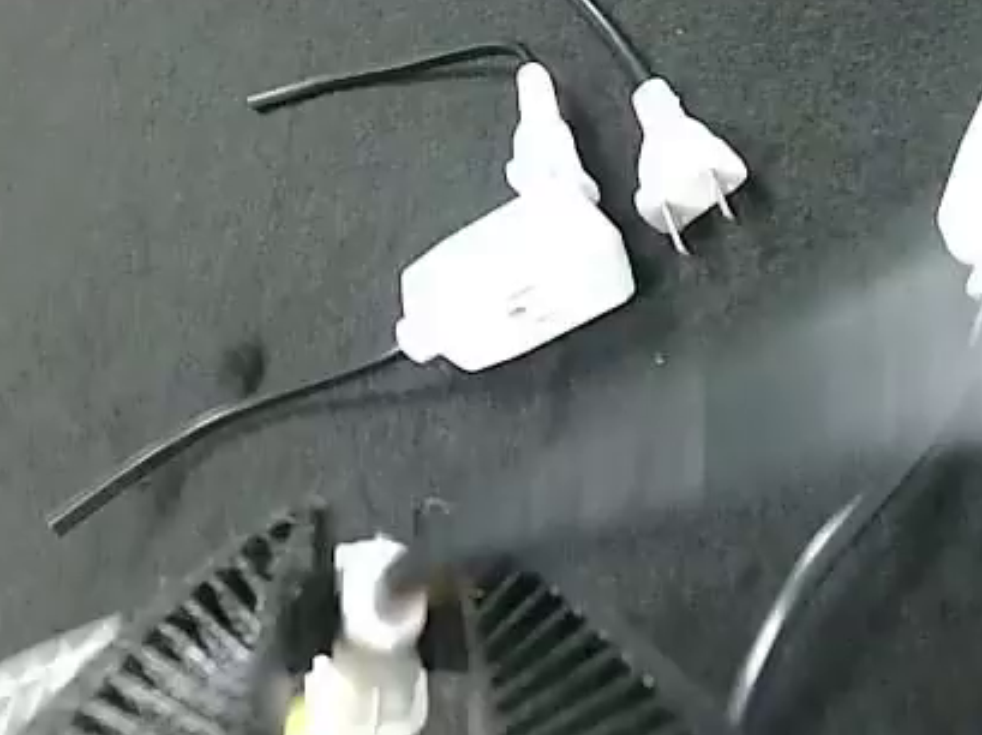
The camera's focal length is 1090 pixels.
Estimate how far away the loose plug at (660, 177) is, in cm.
24.3
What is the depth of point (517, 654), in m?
0.106
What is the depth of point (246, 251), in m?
0.352
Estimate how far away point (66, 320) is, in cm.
40.7
